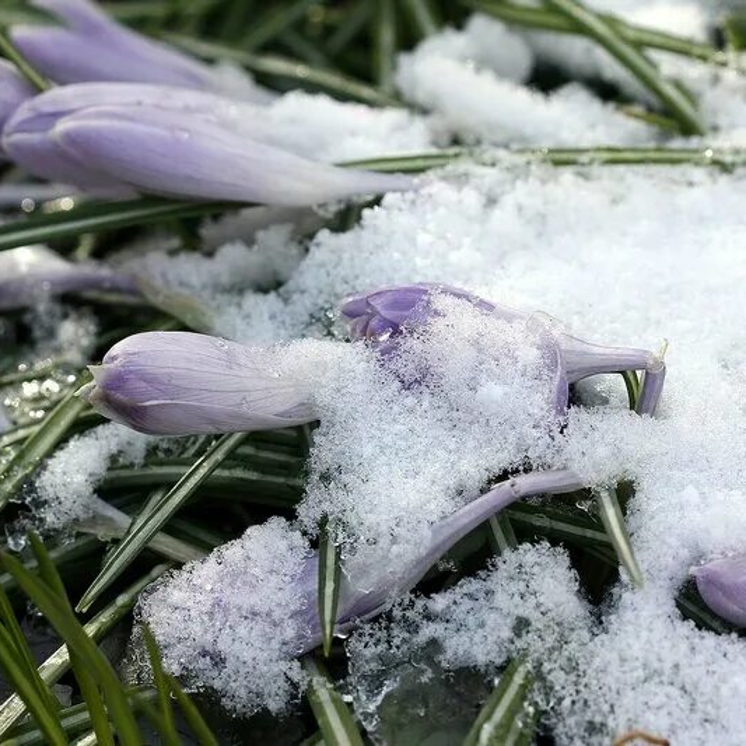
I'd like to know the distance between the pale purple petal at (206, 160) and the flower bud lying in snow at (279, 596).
6 centimeters

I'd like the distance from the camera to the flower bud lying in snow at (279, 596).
20 centimeters

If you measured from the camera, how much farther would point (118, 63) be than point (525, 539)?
5 centimeters

